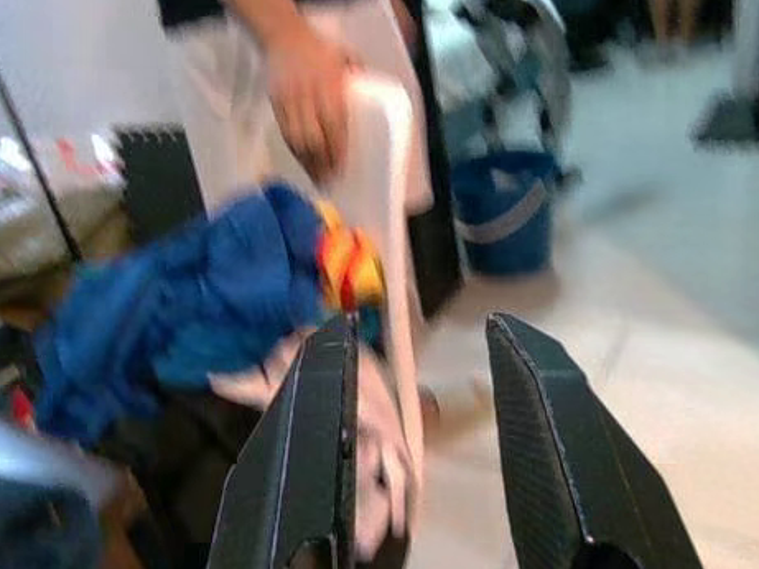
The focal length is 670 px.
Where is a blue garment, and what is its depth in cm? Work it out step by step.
Location: (195, 306)
Edge pixels: (45, 376), (315, 251)
Size in the image = √((315 - 45)² + (376 - 251)²) = 298 px
True size ≈ 22.5 cm
Depth = focal length × true size / size in the image = 670 × 22.5 / 298 = 50.6 cm
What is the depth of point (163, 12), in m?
0.847
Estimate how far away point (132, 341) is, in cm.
50.3
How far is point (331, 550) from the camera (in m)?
0.070
